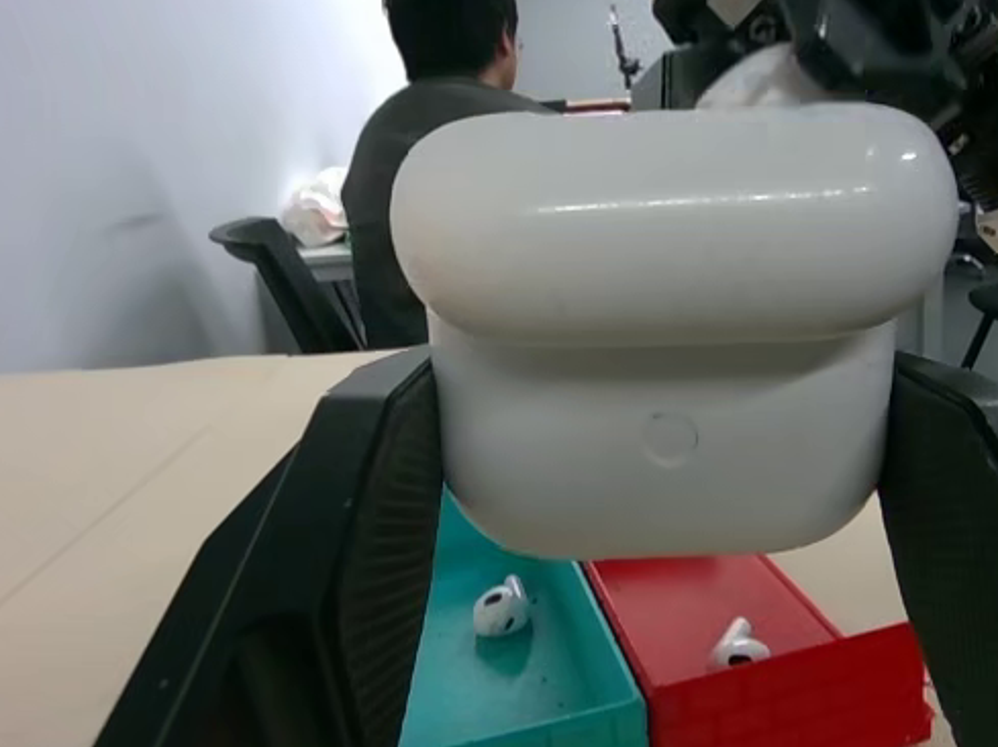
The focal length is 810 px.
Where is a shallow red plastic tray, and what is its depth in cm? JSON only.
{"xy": [833, 701], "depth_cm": 23.1}
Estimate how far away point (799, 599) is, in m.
0.305
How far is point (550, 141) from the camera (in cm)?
8.2
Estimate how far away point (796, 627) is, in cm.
29.2
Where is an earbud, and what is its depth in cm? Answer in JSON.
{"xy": [503, 613], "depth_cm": 29.9}
